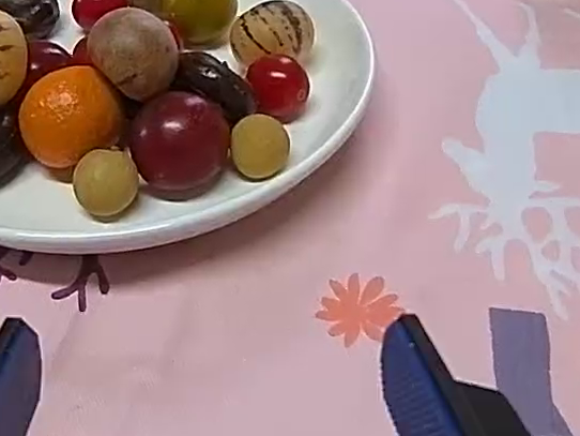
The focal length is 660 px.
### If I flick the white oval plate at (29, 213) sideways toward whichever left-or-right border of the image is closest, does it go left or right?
left

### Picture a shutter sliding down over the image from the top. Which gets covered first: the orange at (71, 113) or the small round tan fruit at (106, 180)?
the orange

